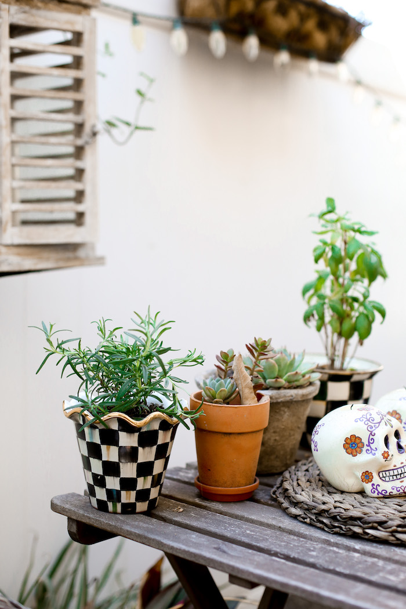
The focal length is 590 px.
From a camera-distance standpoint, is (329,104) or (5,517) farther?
(329,104)

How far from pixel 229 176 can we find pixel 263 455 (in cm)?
128

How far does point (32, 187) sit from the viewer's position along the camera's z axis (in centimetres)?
118

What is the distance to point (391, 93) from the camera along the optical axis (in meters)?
2.93

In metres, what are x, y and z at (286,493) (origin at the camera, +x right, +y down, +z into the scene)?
(0.14, 0.31, 0.98)

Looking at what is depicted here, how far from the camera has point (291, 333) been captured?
242 cm

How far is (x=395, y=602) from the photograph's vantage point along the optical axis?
25.8 inches

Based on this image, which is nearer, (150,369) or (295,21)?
(150,369)

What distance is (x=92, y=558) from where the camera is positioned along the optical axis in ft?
5.71

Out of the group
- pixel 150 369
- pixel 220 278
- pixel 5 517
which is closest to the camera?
pixel 150 369

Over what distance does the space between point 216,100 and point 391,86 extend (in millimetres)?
1259

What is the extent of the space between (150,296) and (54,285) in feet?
1.20

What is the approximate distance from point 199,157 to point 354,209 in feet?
3.40

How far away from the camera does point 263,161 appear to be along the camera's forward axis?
229 centimetres

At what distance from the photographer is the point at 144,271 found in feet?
6.18

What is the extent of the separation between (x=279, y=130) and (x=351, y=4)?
0.63 m

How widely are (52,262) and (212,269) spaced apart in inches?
37.4

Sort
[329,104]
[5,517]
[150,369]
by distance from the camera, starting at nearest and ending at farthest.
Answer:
[150,369] → [5,517] → [329,104]

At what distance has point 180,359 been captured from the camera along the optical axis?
0.95 meters

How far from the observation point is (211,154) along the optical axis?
2.09m

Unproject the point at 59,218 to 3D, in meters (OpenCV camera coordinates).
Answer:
(-0.32, -0.19, 1.30)

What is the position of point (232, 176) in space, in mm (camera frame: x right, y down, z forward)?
(107, -471, 2166)

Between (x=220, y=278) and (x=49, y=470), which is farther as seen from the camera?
(x=220, y=278)
